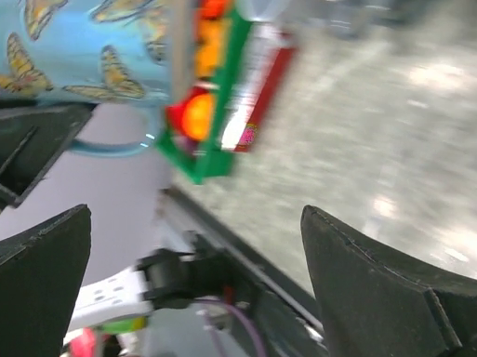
<question>Sideways direction to move the gripper away from the handle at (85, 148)?</question>
<answer>right</answer>
<question>How should the gripper move sideways to get away from the mug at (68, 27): to the left or to the right?</question>
<answer>right</answer>
<question>Would a 2.4 inches advance along the gripper axis move the fingertips beyond the level of the handle? (Y/N)</question>
<answer>N</answer>
<question>From the handle, is the mug down or up in the frame?</question>
<answer>up</answer>
<question>Does a forward translation of 3 inches leave the gripper's fingertips short of the point level with the mug? (Y/N)</question>
<answer>Y</answer>
